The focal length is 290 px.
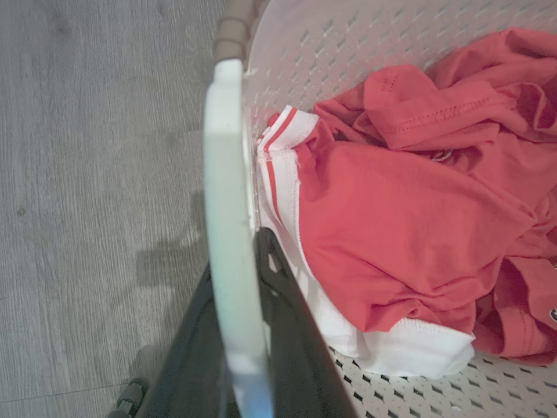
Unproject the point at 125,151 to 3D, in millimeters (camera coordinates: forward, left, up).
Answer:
(355, 200, 75)

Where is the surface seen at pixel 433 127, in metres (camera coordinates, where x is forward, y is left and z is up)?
(0.165, -0.087, 0.046)

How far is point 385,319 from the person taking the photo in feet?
0.595

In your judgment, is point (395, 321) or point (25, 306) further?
point (25, 306)

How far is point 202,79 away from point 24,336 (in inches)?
15.90

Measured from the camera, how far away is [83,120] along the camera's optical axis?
0.348 meters

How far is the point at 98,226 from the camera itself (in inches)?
13.58

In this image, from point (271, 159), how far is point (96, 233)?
0.985ft

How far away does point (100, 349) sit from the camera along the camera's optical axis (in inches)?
13.36

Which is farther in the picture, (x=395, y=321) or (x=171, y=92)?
(x=171, y=92)

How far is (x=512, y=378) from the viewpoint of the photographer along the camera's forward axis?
0.184 meters

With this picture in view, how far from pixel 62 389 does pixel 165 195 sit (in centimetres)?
27.4

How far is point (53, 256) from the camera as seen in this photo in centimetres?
33.5

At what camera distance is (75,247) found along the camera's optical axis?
0.339 metres

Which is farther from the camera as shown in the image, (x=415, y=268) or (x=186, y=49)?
(x=186, y=49)

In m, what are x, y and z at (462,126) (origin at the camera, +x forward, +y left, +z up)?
(0.166, -0.105, 0.047)

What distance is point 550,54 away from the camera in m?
0.163

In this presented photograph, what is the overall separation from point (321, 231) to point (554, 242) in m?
0.188

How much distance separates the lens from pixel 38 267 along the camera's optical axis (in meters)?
0.332

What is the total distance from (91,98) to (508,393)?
19.51 inches

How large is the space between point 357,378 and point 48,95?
0.466m
